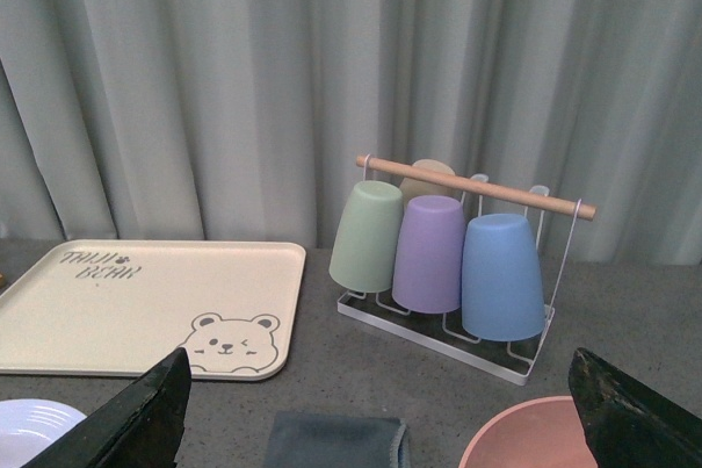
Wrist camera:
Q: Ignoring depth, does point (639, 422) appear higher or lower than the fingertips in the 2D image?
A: Point (639, 422) is lower in the 2D image.
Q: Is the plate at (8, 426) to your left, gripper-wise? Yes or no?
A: yes
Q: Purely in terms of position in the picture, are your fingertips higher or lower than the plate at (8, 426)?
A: The fingertips are higher in the picture.
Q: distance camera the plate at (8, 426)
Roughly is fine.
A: 15 inches or so.
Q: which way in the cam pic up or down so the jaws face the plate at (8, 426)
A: Down, in its own frame.
